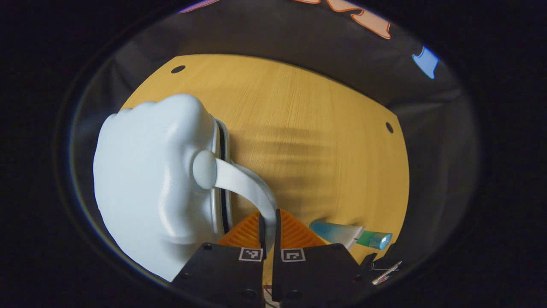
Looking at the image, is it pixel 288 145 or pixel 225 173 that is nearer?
pixel 225 173

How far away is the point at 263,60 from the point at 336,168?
0.375m

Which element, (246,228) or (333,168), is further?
(333,168)

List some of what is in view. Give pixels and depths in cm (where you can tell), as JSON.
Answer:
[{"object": "pale blue hard-shell suitcase", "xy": [149, 179]}, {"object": "skin care tube", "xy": [342, 233]}, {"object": "wooden table", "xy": [299, 119], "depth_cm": 26.2}]

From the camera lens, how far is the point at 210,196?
0.123m

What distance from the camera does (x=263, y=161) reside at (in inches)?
9.04

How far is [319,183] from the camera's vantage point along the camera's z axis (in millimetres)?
240

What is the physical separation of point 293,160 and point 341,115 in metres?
0.184

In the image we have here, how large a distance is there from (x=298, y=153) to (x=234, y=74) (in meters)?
0.257

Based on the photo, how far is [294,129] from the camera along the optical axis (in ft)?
0.839

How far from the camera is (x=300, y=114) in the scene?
266mm

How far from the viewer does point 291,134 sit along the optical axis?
0.252 metres

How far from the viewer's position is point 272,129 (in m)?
0.245

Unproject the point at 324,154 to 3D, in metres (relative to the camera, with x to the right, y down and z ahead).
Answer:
(0.102, -0.004, 0.256)

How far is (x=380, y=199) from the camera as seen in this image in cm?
26.5

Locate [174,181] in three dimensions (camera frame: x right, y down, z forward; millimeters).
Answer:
(-84, 24, 93)

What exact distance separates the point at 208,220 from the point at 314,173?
19.6 cm
